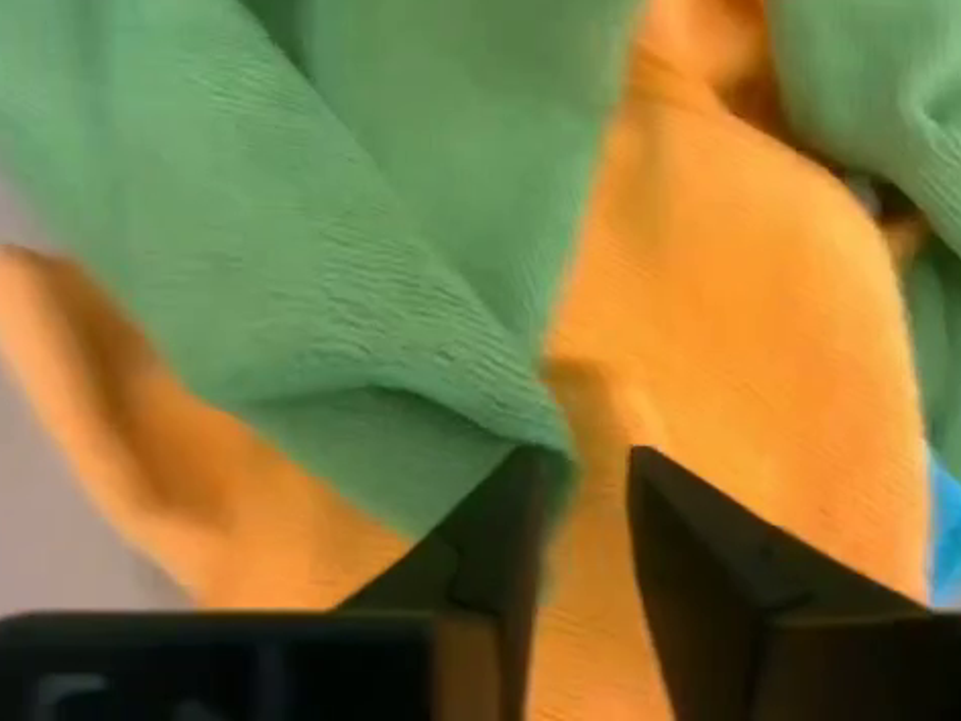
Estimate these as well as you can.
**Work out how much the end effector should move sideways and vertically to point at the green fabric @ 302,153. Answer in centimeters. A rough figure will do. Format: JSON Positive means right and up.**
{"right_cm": -5, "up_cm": 5}

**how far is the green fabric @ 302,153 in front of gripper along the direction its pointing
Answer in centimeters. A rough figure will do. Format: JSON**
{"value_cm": 3}

